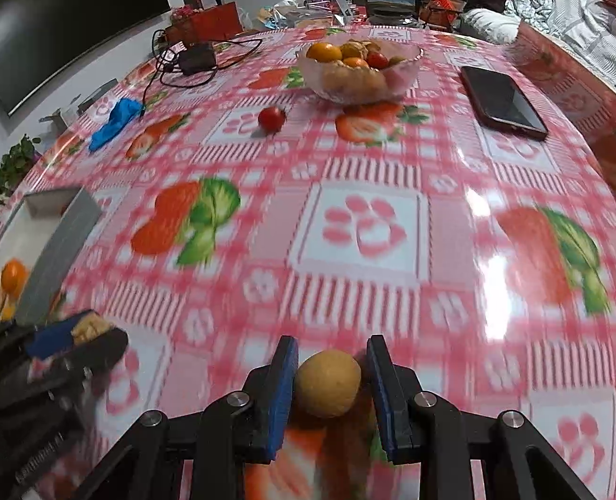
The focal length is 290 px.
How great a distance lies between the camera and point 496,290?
13.0cm

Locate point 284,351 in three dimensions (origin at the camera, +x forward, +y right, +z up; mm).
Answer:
(106, -9, -38)

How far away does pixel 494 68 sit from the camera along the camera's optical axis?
0.313 metres

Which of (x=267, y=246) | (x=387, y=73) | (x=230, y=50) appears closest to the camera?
(x=267, y=246)

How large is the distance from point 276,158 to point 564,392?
0.799 feet

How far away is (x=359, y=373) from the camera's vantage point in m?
0.101

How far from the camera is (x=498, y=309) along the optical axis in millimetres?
124

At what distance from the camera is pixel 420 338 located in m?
0.124

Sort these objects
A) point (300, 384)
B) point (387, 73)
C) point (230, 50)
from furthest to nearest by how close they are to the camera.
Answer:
1. point (230, 50)
2. point (387, 73)
3. point (300, 384)

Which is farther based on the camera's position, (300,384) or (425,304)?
(425,304)

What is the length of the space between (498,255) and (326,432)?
0.131m

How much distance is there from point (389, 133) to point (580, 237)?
16.9cm

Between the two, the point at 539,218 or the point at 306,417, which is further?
the point at 539,218

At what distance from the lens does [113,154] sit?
11.84 inches

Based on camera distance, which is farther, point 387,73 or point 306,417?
point 387,73

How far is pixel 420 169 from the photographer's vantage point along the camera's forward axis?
190 mm

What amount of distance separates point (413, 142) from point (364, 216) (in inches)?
3.56

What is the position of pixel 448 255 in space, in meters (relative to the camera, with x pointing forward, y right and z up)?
(0.146, 0.077, -0.003)

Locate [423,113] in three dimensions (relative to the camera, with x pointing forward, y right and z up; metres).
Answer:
(0.234, 0.103, 0.128)

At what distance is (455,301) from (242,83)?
0.361 meters

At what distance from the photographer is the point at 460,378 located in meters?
0.109

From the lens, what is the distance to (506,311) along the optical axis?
122 millimetres

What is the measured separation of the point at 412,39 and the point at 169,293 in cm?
54.4
